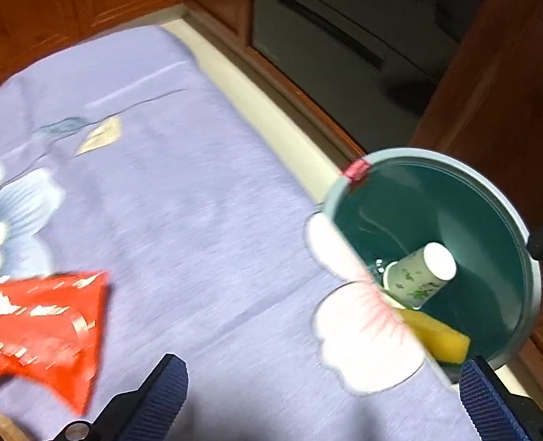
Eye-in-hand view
The teal bin at column 531, row 282 — depth in centimeters?
=> 27.9
Does the red wrapper at column 37, row 333 sit beyond the 10 centimeters mark from the camera?
=> yes
What distance separates the purple tablecloth at column 193, row 212 from the camera in centimeters?
=> 22.9
What's the depth to the yellow sponge at column 440, row 343 in centimeters?
=> 26.1
Give me the range from the camera to the white paper cup at column 420, row 272. Use centimeters.
=> 40.5
How far off is pixel column 245, row 149 from the yellow sponge at column 440, row 343 in centimeters?
=> 22.3
